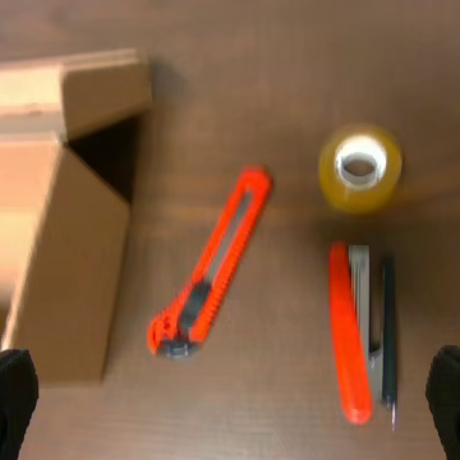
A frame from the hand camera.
Operator: If a box is put right beside the yellow tape roll on its left-hand side in the picture, is it horizontally closer to the orange box cutter than the yellow tape roll is?
Robot: yes
Operator: After trading the spots of the orange box cutter and the yellow tape roll, which way would the yellow tape roll have moved in the picture, left or right?
Robot: left
Operator: In image coordinates where y increases downward, which object has the bigger y value: the yellow tape roll or the orange box cutter?
Robot: the orange box cutter
